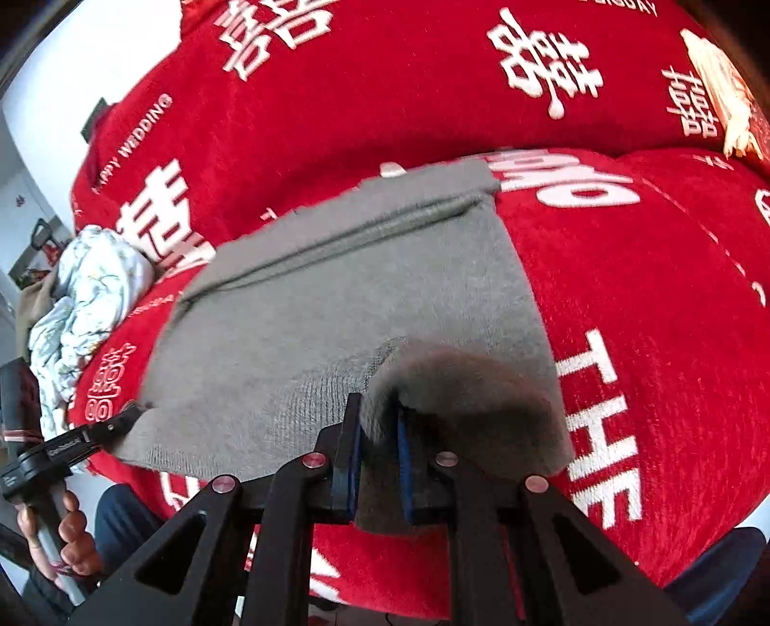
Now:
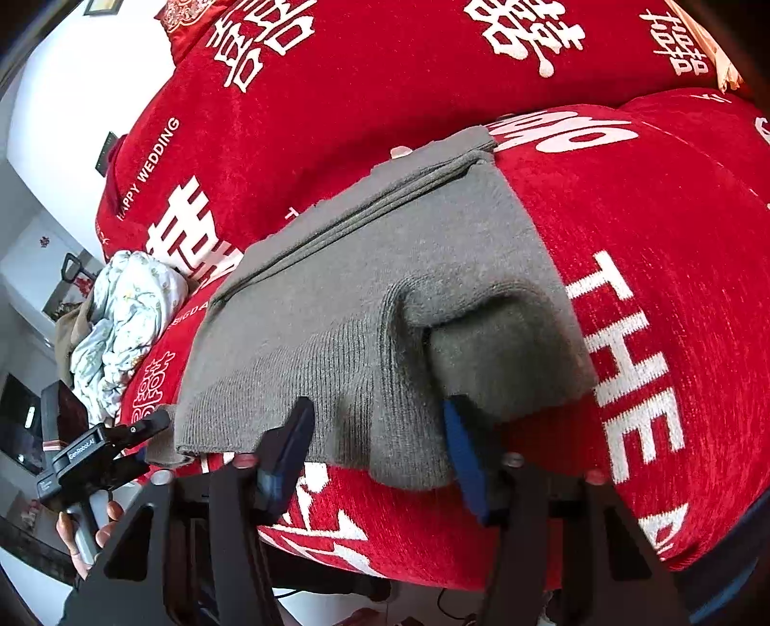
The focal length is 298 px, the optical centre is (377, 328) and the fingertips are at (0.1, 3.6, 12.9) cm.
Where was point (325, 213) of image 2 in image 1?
[309, 227]
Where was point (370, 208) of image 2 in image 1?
[361, 234]
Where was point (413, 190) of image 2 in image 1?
[408, 223]
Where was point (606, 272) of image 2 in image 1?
[595, 352]
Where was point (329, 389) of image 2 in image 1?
[309, 443]
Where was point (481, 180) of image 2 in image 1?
[481, 226]
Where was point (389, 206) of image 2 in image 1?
[379, 235]
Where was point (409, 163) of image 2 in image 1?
[405, 190]
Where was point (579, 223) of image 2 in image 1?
[575, 295]
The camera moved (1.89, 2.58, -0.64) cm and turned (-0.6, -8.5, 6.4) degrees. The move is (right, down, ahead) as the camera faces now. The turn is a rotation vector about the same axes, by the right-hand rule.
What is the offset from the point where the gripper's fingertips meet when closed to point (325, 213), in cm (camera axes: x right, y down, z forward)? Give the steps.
Match in image 1: (309, 227)
Lens distortion: too large to triangulate
Estimated depth ≈ 32.2 cm
Right of the camera ≈ -6.1 cm
Down from the camera ≈ -13.3 cm
From the fingertips = (right, down, depth) - fingertips = (-6.1, -13.3, 32.2) - (0.1, 3.6, 12.9) = (-6.2, -16.9, 19.3) cm
Between the fingers? no
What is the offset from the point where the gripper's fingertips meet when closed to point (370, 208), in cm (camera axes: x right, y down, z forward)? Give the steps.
Match in image 1: (361, 234)
Lens distortion: too large to triangulate
Estimated depth ≈ 26.1 cm
Right of the camera ≈ -0.7 cm
Down from the camera ≈ -11.1 cm
From the fingertips = (right, down, depth) - fingertips = (-0.7, -11.1, 26.1) - (0.1, 3.6, 12.9) = (-0.8, -14.7, 13.2) cm
Between the fingers? no
